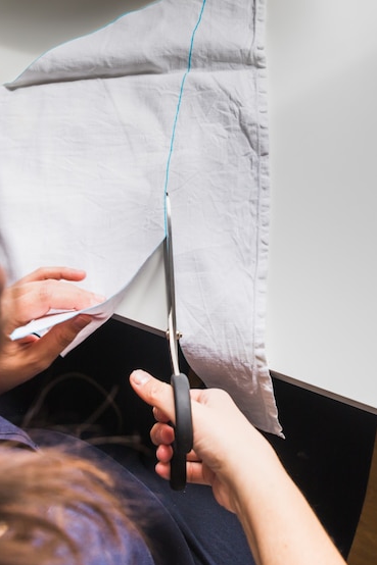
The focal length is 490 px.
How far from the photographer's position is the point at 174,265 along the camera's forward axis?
0.54m

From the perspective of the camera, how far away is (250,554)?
1.80 feet

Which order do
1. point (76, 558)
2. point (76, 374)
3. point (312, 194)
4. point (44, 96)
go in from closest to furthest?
point (76, 558)
point (312, 194)
point (44, 96)
point (76, 374)

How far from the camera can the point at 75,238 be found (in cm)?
58

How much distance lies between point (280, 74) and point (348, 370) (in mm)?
342

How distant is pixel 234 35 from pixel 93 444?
1.79ft

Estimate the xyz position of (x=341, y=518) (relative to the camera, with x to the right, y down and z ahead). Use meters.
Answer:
(0.24, 0.37, 0.78)

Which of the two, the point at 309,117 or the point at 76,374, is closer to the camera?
the point at 309,117

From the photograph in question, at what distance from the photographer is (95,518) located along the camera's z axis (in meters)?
0.46

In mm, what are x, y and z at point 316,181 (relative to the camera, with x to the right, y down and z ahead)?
(138, -110, 528)

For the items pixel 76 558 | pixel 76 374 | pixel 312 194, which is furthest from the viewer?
pixel 76 374

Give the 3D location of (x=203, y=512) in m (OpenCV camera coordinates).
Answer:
(0.02, 0.27, 0.58)

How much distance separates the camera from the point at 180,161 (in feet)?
1.84

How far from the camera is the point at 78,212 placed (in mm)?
580

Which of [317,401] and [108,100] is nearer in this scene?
[108,100]

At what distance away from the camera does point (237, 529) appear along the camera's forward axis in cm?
57

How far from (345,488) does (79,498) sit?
0.52 meters

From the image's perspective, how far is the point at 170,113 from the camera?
583 mm

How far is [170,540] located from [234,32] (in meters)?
0.58

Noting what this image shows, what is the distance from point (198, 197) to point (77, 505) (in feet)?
1.11

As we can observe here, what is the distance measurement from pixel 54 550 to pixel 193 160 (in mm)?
406

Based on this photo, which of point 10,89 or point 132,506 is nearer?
point 132,506

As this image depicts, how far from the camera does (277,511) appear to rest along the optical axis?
0.41 meters
